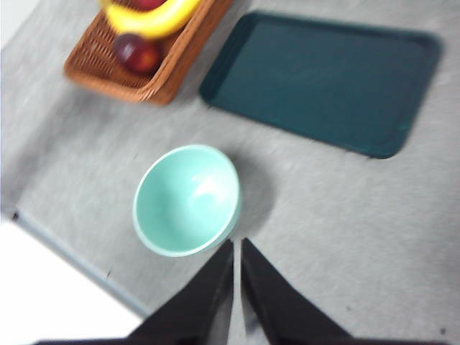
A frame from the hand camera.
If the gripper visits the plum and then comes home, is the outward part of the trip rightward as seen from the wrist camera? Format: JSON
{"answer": "no"}
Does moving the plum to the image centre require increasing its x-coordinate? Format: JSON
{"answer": "yes"}
